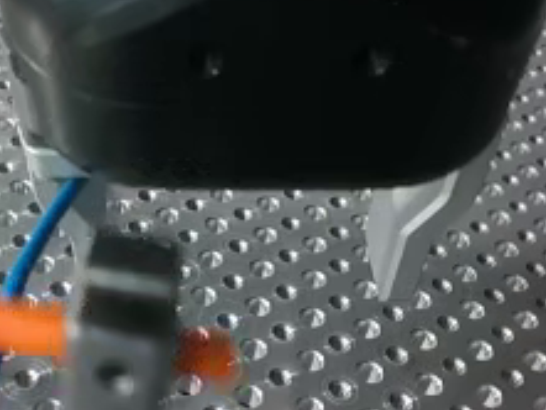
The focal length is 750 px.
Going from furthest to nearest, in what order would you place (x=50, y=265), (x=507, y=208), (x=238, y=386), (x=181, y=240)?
1. (x=507, y=208)
2. (x=181, y=240)
3. (x=50, y=265)
4. (x=238, y=386)

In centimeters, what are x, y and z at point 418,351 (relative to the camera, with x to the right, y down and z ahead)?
(5.1, 5.2, 27.1)

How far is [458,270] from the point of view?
314 mm

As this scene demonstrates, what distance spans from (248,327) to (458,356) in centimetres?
7.5

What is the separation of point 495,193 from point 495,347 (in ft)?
0.329

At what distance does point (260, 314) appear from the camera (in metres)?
0.275

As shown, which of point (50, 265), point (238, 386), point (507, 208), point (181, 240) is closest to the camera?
point (238, 386)

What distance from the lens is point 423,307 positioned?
0.969 feet

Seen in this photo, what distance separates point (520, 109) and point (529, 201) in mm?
83

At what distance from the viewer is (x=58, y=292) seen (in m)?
0.256

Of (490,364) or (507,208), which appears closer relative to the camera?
(490,364)

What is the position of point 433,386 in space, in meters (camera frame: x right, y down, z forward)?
(0.055, 0.062, 0.264)

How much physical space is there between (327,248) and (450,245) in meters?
0.054

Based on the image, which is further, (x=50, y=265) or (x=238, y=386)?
(x=50, y=265)

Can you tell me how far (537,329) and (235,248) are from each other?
11.6 cm

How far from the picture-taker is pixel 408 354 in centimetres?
26.9

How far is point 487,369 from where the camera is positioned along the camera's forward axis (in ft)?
0.892

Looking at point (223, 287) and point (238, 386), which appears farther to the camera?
point (223, 287)

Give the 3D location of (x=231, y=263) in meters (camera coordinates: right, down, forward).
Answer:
(-0.016, 0.022, 0.286)

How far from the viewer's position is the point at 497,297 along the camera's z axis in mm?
305

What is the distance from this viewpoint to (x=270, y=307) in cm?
27.3

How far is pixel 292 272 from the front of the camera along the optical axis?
0.289 m
